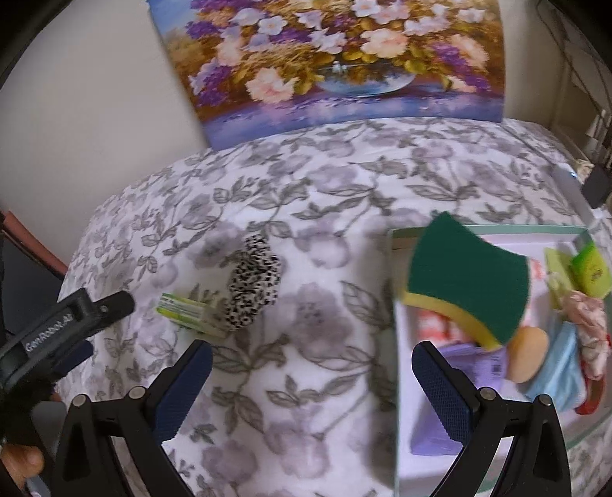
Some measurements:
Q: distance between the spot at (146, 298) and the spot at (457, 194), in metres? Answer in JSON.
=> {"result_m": 0.420}
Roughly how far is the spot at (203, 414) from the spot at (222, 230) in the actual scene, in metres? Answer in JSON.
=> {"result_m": 0.208}
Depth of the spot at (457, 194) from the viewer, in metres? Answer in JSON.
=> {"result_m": 0.244}
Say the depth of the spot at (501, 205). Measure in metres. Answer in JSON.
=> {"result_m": 0.221}
